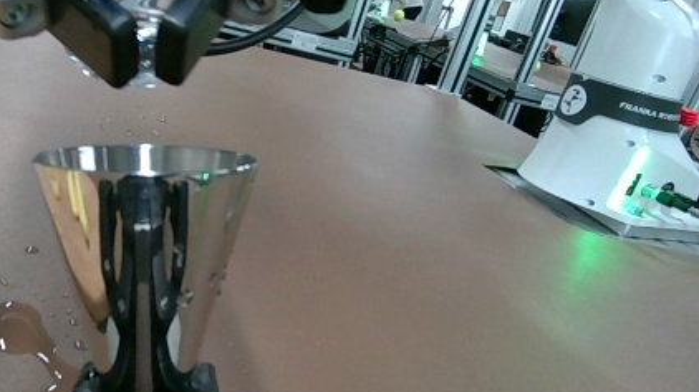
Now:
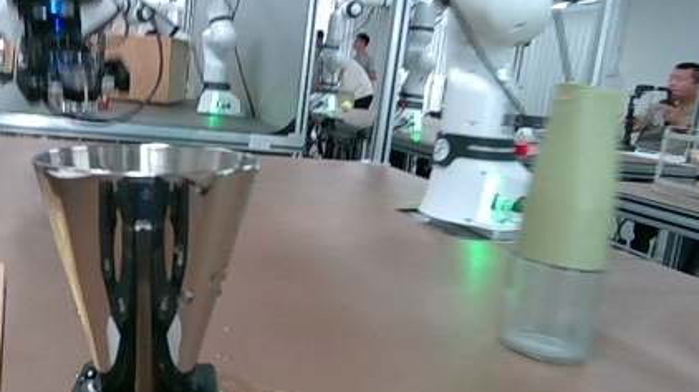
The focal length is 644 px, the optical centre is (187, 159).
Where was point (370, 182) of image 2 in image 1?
[438, 118]
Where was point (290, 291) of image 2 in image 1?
[365, 312]
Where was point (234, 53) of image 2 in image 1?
out of view
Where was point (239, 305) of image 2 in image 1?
[284, 337]
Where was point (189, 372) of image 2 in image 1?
on the gripper
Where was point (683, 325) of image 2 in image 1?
out of view
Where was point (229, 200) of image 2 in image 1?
moved
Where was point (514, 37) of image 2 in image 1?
out of view
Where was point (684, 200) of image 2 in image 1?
out of view
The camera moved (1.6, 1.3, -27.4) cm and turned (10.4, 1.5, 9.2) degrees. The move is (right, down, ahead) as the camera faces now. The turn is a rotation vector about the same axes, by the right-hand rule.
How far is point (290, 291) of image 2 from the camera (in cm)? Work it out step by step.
Match in image 1: (365, 312)
Lens distortion: small
With the camera's turn undone = (365, 312) rotated by (-10.4, -1.5, -9.2) degrees = (390, 409)
Shift in y = 409 - 291 = 118 px
Pixels from centre = 409 - 159 = 250 px
Depth = (focal length * move down - pixels from centre * move ahead) / shift = (644 * 1.3 - 250 * (-27.4)) / 118 = (837.2 - (-6850)) / 118 = 7687.2 / 118 = 65.1 cm
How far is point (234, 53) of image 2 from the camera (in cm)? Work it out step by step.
Match in image 1: out of view, so can't triangulate
Depth by eye ≈ 289.5 cm
